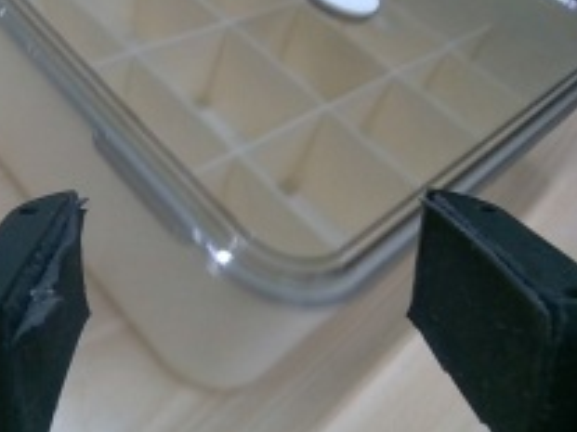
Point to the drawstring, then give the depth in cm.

not visible

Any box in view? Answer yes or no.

yes

